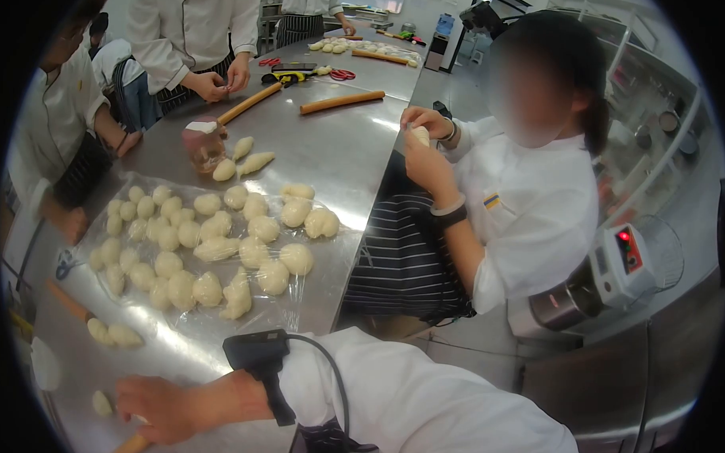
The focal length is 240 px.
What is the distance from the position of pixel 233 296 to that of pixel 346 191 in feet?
0.93

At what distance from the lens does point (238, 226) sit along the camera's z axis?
35.6cm

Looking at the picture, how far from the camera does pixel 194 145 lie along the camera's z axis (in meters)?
0.39

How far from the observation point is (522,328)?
3.179 feet

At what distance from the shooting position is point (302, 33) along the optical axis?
1.17 m

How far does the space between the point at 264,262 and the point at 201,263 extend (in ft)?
0.36

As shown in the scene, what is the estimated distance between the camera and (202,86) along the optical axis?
1.716 feet

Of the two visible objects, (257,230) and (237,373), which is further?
(257,230)

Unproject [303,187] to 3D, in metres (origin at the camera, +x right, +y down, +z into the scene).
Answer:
(-0.107, -0.070, 0.427)

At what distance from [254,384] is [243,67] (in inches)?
32.41

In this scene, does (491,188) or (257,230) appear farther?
(491,188)

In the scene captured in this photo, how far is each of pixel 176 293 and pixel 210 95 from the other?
24.19 inches

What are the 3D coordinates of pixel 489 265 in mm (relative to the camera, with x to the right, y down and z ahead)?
(224, 68, 383)

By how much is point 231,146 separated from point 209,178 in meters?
0.12

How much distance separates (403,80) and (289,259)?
88.6 cm

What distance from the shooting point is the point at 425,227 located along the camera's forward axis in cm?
44.0

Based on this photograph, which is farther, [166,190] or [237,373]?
[166,190]

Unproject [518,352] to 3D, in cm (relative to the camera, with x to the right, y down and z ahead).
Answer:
(88.4, 70.8, 102.5)

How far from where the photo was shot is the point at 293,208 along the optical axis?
15.07 inches

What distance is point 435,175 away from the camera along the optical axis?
0.40 m

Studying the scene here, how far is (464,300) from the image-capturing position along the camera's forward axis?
0.56 metres
